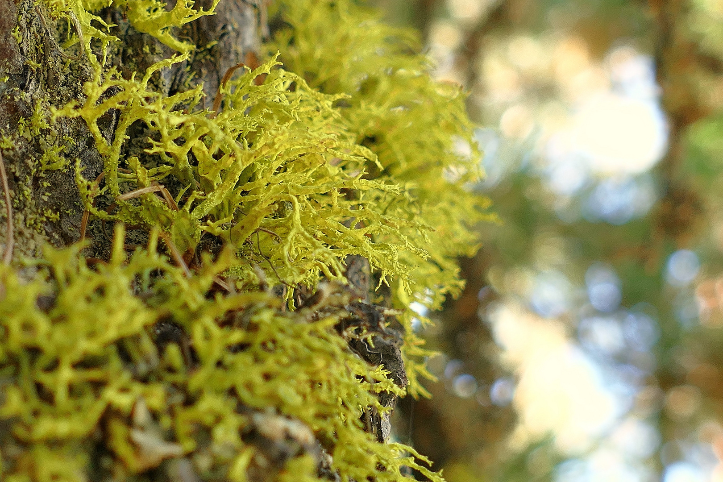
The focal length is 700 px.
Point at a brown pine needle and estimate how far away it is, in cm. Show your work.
Location: (87, 212)
Edges: (80, 241), (102, 171)
Apparent size = sqrt((102 - 80)^2 + (241 - 171)^2) = 73 px
Physical size ≈ 1.3 cm
Distance = focal length * physical size / apparent size = 700 * 1.3 / 73 = 12.5 cm
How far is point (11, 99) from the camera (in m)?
0.129
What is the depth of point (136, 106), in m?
0.125
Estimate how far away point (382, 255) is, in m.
0.136
